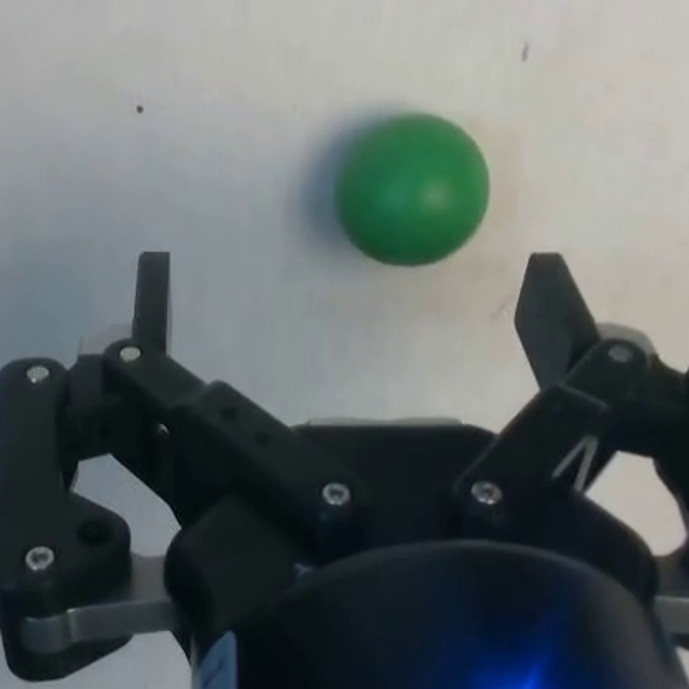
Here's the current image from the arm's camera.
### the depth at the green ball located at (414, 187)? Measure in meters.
0.278 m or so.

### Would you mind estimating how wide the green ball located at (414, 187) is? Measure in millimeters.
I'd say 44 mm.

